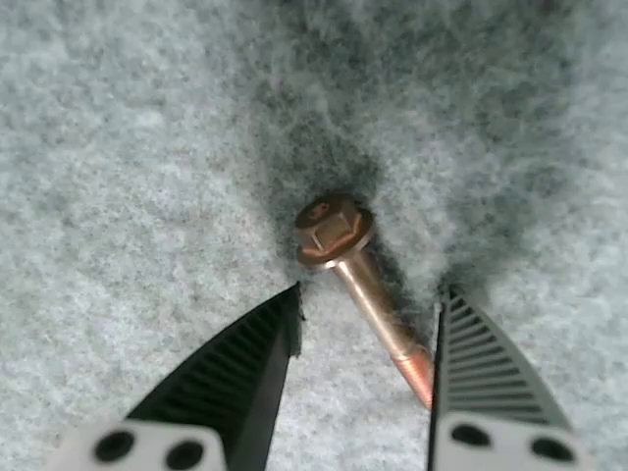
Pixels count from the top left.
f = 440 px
Q: How far back from the lens is the point at x=122, y=275?
a: 194 millimeters
b: 126 millimeters
A: b
Q: What's the straight distance from the bolt at x=355, y=276 over to the grey mat at x=129, y=147?
a: 106 millimeters
b: 23 millimeters
c: 38 millimeters
d: 63 millimeters
A: d
Q: Is the point at x=26, y=207 at a shallower depth than the point at x=355, y=78?
a: No
b: Yes
A: a
Q: Are the camera and the bolt at x=355, y=276 separated by more than 44 millimeters?
a: No
b: Yes
A: b
Q: Compared with the point at x=358, y=246, is the point at x=317, y=440 farther from the camera?
a: Yes
b: No
A: a
Q: For this image, determine the depth of the grey mat at x=129, y=147.
a: 61 millimeters
b: 34 millimeters
c: 20 millimeters
d: 107 millimeters
A: d
